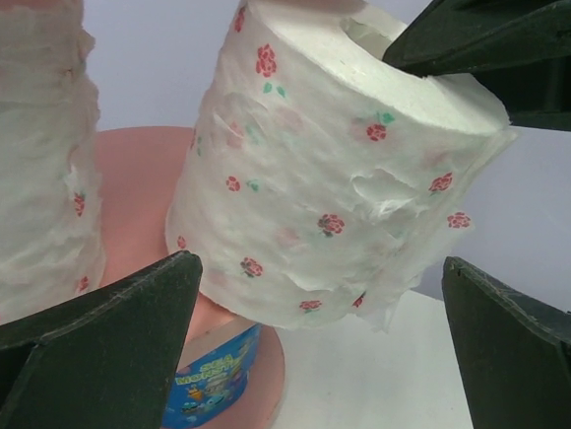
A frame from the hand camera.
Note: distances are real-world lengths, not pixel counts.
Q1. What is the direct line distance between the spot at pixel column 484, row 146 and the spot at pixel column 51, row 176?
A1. Roughly 13.8 centimeters.

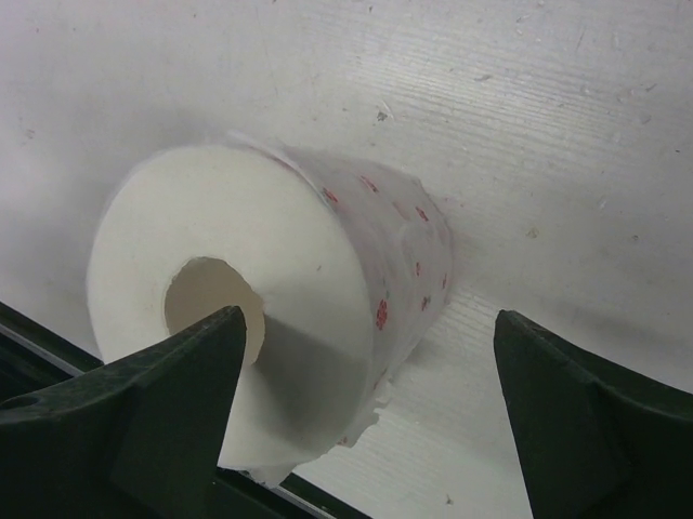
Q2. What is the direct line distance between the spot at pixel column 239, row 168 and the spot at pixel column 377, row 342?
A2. Roughly 6.5 centimeters.

